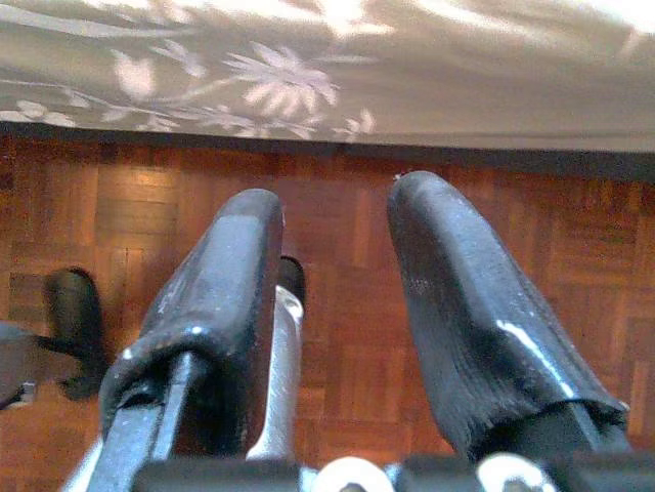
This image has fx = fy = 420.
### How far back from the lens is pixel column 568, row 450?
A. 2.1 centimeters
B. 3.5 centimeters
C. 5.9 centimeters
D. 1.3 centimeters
C.

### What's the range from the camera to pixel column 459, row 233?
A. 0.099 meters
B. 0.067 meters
B.

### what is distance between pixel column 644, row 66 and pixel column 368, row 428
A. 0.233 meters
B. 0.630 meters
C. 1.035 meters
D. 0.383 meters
B.

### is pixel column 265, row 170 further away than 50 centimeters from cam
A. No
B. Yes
B.

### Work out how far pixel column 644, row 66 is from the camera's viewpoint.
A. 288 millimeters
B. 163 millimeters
A.

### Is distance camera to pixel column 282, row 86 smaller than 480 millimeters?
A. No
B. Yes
B.

